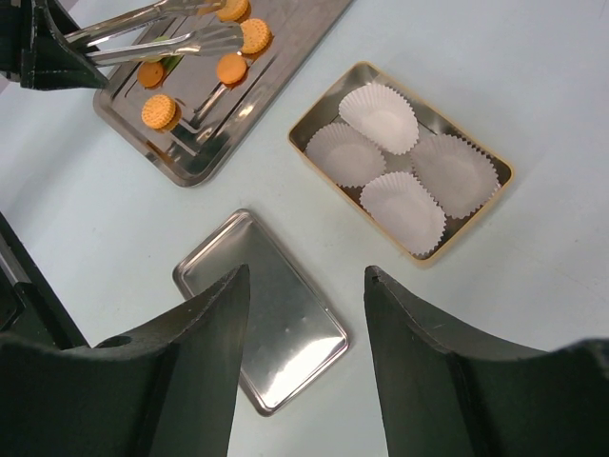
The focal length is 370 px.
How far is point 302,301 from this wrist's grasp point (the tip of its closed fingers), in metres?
0.241

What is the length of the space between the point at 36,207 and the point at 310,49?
1.479 ft

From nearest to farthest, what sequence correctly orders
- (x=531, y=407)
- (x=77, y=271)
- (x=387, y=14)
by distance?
(x=531, y=407) → (x=387, y=14) → (x=77, y=271)

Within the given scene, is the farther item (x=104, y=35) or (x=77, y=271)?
(x=77, y=271)

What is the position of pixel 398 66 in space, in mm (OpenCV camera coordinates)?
(100, -185, 416)

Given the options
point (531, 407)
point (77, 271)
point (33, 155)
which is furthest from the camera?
point (33, 155)

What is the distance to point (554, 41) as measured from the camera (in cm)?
36.9

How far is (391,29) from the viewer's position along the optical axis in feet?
1.409

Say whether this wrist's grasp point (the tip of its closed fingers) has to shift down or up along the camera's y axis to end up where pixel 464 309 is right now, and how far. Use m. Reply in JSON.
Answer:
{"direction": "down", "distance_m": 0.055}

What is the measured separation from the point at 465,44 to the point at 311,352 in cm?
36.4

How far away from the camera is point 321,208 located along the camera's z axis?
40.3 centimetres

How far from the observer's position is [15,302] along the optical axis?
0.496 meters

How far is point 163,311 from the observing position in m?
0.433

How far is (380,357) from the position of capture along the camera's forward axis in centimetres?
11.4

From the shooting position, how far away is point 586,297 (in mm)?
312

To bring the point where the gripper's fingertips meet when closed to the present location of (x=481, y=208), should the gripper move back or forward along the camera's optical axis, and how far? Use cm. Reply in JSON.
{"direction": "forward", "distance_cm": 16.0}

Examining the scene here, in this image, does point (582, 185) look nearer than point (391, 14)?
Yes

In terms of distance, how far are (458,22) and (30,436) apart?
485 mm

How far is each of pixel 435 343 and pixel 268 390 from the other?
336 millimetres

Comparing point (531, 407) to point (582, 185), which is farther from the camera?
point (582, 185)

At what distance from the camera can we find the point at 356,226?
0.387 meters

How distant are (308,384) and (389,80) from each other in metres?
0.313

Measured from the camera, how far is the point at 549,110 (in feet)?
1.167

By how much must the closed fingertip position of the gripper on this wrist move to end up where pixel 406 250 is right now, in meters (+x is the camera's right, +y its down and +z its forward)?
(0.087, 0.001, 0.175)

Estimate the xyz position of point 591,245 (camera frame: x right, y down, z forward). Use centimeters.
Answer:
(24.6, 1.2, 32.0)

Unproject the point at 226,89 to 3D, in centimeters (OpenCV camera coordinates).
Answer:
(-10.6, -18.4, 48.0)

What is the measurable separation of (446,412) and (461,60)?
0.420 m
